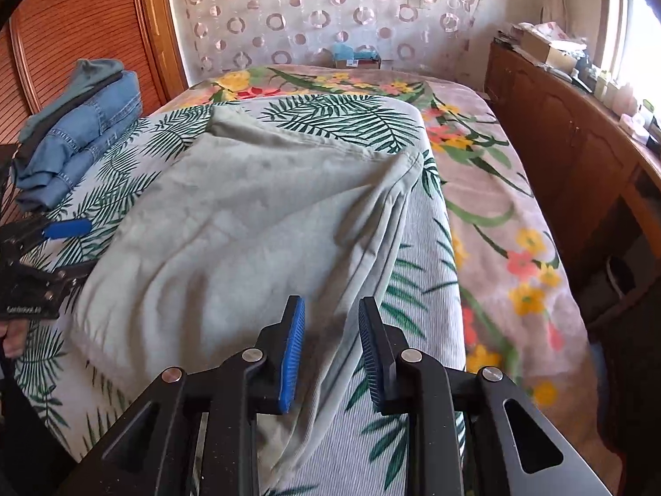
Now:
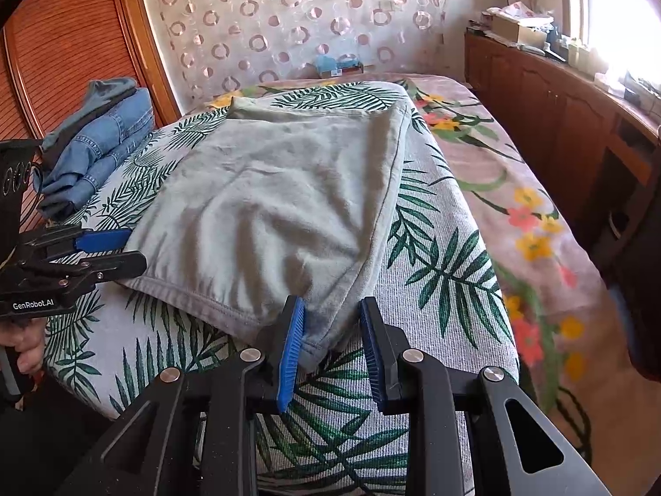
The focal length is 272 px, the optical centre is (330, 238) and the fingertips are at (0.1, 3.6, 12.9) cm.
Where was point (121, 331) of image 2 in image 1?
[82, 391]
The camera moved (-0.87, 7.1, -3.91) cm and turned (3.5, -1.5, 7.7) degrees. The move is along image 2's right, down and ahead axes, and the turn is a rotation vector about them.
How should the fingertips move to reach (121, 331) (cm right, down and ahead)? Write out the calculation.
Match in image 1: (82, 391)
Lens distortion: too large to triangulate
Depth ~ 13.9 cm
Right of the camera ~ -14.6 cm
Down from the camera ~ 6.5 cm
From the fingertips = (right, down, depth) - fingertips = (-14.6, 6.5, 13.9) - (0.1, 3.6, 12.9) = (-14.7, 2.9, 1.0) cm
Would the fingertips close on that exact spot? no
